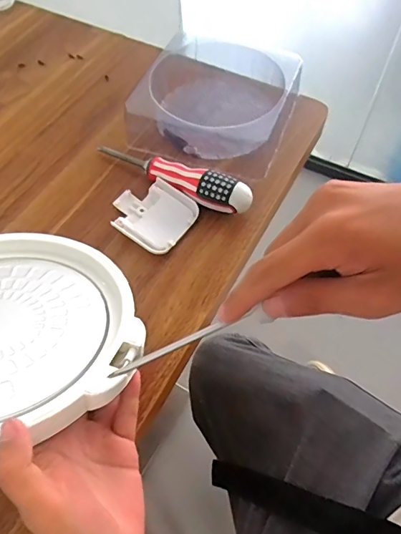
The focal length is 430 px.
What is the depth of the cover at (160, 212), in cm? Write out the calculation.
Opposite edges: (123, 192), (184, 235)
Actual size ≈ 7.4 cm
Size in the image = √((184 − 123)² + (235 − 192)²) = 75 px
Distance = focal length × actual size / size in the image = 430 × 7.4 / 75 = 42.4 cm
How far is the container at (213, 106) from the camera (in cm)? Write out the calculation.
Opposite edges: (139, 81), (287, 122)
Actual size ≈ 17.7 cm
Size in the image = √((287 − 139)² + (122 − 81)²) = 154 px
Distance = focal length × actual size / size in the image = 430 × 17.7 / 154 = 49.4 cm
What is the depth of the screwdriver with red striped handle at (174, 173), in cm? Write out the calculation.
Opposite edges: (98, 150), (252, 201)
Actual size ≈ 16.7 cm
Size in the image = √((252 − 98)² + (201 − 150)²) = 162 px
Distance = focal length × actual size / size in the image = 430 × 16.7 / 162 = 44.3 cm
